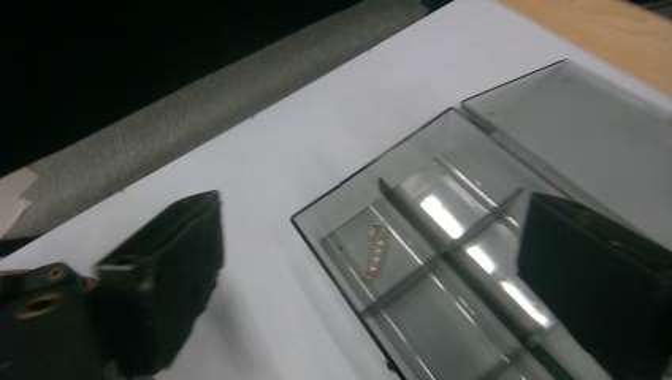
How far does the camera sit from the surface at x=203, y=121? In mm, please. around 1055 mm
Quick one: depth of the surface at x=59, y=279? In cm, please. around 14.6 cm
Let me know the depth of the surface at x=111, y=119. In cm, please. around 109.8 cm
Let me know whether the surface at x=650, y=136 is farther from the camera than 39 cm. no
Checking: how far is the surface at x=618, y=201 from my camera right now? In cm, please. around 21.0 cm
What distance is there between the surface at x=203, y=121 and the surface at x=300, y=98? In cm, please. around 84.4 cm
